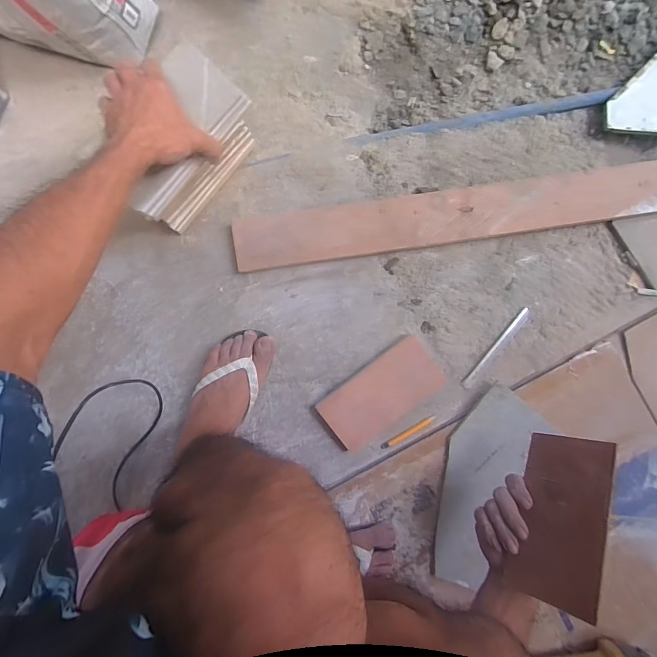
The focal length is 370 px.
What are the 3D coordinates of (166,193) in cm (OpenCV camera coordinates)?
(-21.5, -18.0, 49.6)

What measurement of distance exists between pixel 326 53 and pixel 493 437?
729 millimetres

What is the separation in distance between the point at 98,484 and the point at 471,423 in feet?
2.08

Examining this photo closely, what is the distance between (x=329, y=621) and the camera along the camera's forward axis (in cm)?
19.0

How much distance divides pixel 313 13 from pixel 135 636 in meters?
0.87

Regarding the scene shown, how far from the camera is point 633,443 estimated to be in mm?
633

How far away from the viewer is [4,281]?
26.3 cm

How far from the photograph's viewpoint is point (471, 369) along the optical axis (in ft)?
2.12

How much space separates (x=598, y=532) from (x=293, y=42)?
86.9 cm

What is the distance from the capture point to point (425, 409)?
64.1cm

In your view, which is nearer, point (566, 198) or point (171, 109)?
point (171, 109)

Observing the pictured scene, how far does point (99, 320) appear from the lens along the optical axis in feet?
2.08

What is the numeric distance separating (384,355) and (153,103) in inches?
18.12

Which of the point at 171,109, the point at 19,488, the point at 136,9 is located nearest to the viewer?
the point at 19,488

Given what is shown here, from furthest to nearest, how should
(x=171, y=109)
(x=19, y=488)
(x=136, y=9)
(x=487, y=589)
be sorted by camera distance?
(x=136, y=9) → (x=487, y=589) → (x=171, y=109) → (x=19, y=488)

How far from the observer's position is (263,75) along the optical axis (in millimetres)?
658

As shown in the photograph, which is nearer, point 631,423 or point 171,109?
point 171,109

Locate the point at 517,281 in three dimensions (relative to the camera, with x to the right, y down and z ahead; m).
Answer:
(0.332, -0.082, 0.655)

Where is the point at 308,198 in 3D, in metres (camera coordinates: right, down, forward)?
(-0.035, -0.227, 0.650)

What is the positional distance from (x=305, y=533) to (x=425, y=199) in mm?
563

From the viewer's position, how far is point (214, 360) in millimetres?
596

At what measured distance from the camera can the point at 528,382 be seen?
0.65 metres

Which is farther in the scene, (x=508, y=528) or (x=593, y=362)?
(x=593, y=362)
